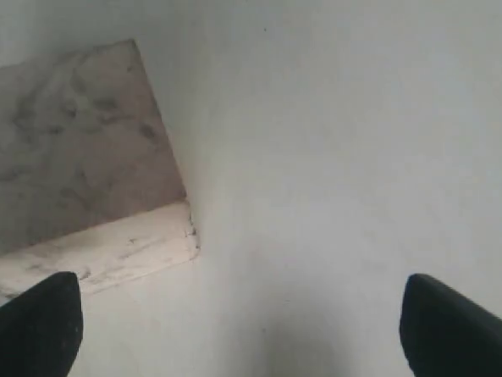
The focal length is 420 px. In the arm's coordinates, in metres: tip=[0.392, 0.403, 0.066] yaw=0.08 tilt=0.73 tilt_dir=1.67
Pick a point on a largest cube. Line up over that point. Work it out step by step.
Largest cube: pixel (64, 162)
Spot straight below the gripper: (238, 320)
Offset right in the image ≈ -0.061 m
Offset up in the image ≈ 0.046 m
Image right, in the arm's axes = (cos(yaw), sin(yaw)) = (cos(0.08), sin(0.08)) = (0.997, 0.080)
Image up, in the arm's axes = (-sin(yaw), cos(yaw)) = (-0.080, 0.997)
Move = offset right * image right + offset up * image up = -0.061 * (0.997, 0.080) + 0.046 * (-0.080, 0.997) = (-0.064, 0.041) m
Target = tip + move = (0.392, 0.403) + (-0.064, 0.041) = (0.328, 0.444) m
Length of the move = sqrt((-0.064)^2 + 0.041^2) = 0.076 m
Lined up before the move (within 0.02 m)? 0.076 >= 0.02, so no
